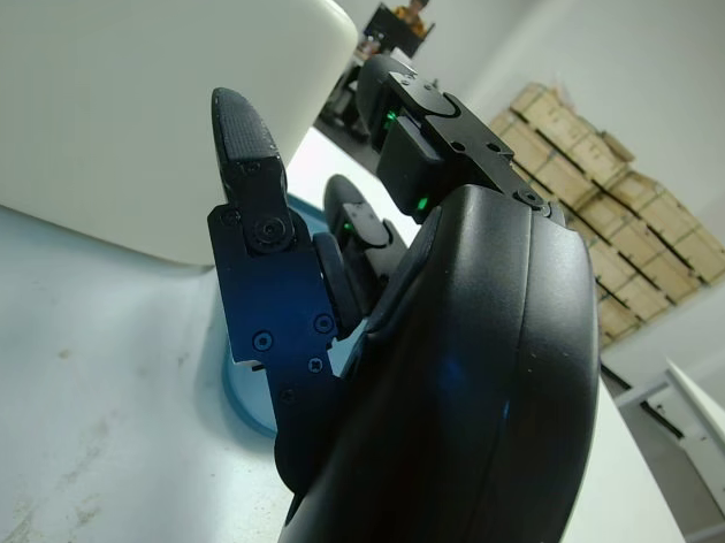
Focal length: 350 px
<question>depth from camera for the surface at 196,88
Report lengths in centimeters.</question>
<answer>About 15.4 centimeters</answer>
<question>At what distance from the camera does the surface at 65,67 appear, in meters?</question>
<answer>About 0.137 meters</answer>
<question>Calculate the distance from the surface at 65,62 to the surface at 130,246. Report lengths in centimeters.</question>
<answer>About 9.5 centimeters</answer>
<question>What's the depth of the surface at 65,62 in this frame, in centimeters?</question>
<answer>About 13.6 centimeters</answer>
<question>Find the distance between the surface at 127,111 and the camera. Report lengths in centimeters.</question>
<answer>About 15.4 centimeters</answer>
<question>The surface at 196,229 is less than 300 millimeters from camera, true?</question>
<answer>Yes</answer>
